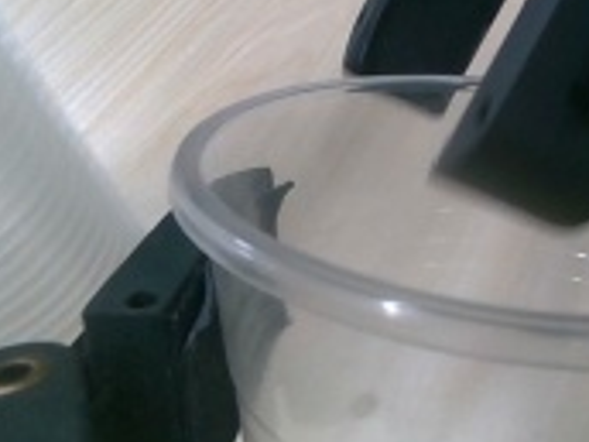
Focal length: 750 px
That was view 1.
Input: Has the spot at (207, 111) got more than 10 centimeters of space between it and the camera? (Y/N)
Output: Y
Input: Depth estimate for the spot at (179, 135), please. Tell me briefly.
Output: The depth at the spot at (179, 135) is 26.0 centimeters.
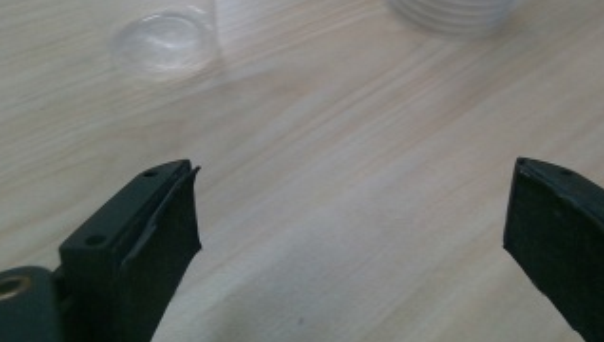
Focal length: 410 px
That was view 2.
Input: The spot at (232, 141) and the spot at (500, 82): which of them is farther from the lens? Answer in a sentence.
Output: In terms of distance to the camera, between the spot at (232, 141) and the spot at (500, 82) the larger belongs to the spot at (500, 82).
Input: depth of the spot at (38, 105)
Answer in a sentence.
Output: The range from the camera to the spot at (38, 105) is 17.3 centimeters.
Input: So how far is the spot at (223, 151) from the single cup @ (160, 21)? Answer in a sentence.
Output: The spot at (223, 151) and the single cup @ (160, 21) sit about 5.9 centimeters from each other.
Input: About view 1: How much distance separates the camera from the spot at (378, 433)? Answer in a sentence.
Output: The distance between the lens and the spot at (378, 433) is 6.7 centimeters.
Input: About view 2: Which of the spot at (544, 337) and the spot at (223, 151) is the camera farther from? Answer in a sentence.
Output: Depth comparison of the spot at (544, 337) and the spot at (223, 151): the farther is the spot at (223, 151).
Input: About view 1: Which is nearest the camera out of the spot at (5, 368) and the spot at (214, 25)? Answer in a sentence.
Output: Looking at the spot at (5, 368) and the spot at (214, 25), the camera sits closer to the spot at (5, 368).
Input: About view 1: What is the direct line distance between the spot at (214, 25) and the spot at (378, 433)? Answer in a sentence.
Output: distance from the spot at (214, 25) to the spot at (378, 433) is roughly 25.1 centimeters
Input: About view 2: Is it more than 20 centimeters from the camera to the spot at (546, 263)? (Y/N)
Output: N
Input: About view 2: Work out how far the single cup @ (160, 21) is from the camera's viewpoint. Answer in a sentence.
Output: By my estimate, the single cup @ (160, 21) is 16.7 centimeters from the camera.
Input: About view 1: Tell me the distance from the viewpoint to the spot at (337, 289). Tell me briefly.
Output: The spot at (337, 289) sits 6.1 centimeters from the camera.
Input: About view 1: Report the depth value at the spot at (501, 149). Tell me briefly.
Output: The spot at (501, 149) is at a depth of 9.0 centimeters.
